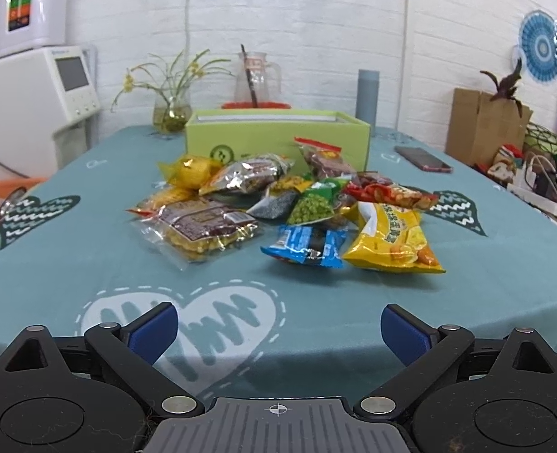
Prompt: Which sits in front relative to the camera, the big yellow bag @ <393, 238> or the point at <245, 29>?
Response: The big yellow bag @ <393, 238> sits closer.

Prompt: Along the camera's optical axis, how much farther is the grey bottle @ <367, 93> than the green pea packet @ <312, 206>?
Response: by 48.5 cm

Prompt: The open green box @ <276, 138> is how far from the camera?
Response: It's 48.3 cm away.

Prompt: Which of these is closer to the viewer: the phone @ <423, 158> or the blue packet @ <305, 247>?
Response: Pretty sure it's the blue packet.

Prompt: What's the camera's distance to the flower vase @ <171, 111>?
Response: About 81.8 cm.

